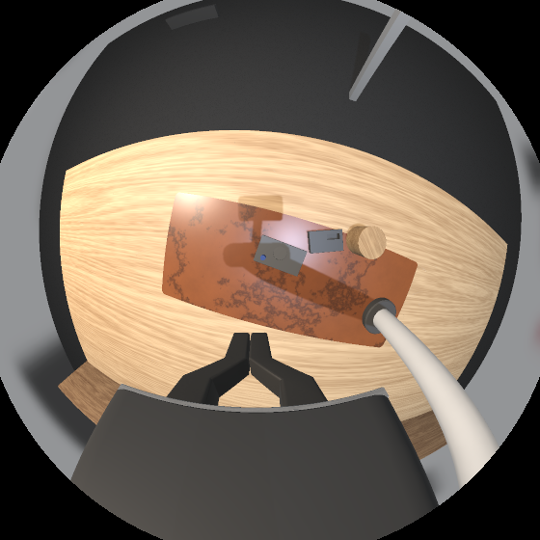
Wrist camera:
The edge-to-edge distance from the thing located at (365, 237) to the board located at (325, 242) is 14 millimetres.
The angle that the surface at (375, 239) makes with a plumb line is 90 degrees.
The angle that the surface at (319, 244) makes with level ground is 0 degrees.
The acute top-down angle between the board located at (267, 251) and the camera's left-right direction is 20 degrees.
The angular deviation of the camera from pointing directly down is 13 degrees.
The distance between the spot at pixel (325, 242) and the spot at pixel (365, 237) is 78 millimetres.
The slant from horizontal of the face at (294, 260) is 0 degrees.
